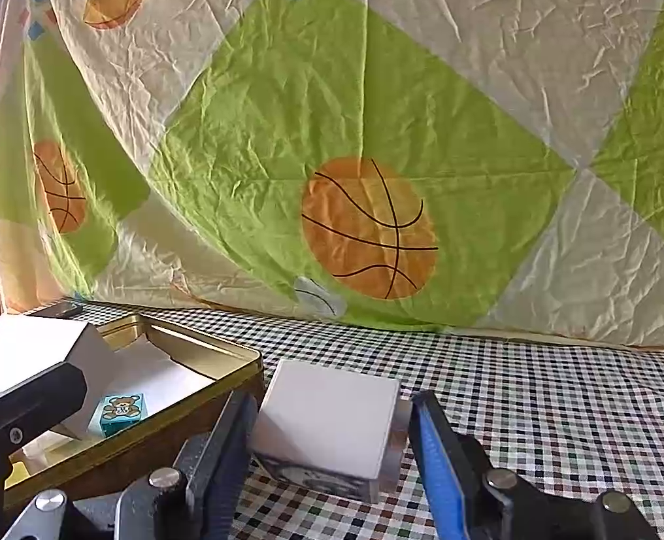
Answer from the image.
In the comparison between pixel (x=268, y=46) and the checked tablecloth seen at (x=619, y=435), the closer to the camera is the checked tablecloth seen at (x=619, y=435).
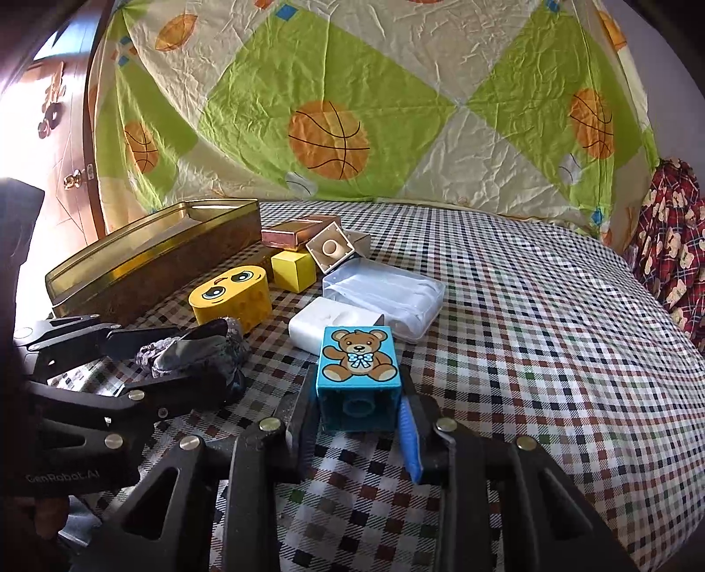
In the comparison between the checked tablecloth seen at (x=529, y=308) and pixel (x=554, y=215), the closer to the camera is the checked tablecloth seen at (x=529, y=308).
